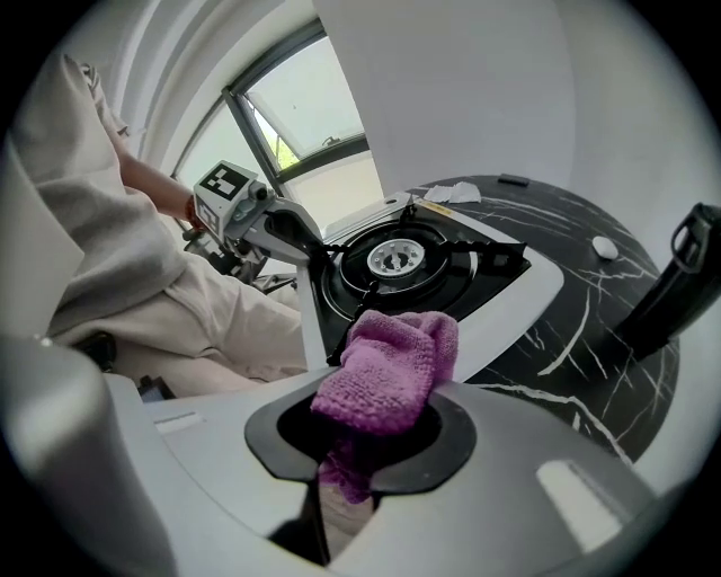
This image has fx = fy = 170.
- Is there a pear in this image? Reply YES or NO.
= NO.
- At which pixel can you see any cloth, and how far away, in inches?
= (389, 367), 3 inches
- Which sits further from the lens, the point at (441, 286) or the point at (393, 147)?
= point at (393, 147)
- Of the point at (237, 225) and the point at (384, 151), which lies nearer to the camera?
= point at (237, 225)
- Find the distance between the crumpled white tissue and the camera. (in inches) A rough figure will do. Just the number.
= 17
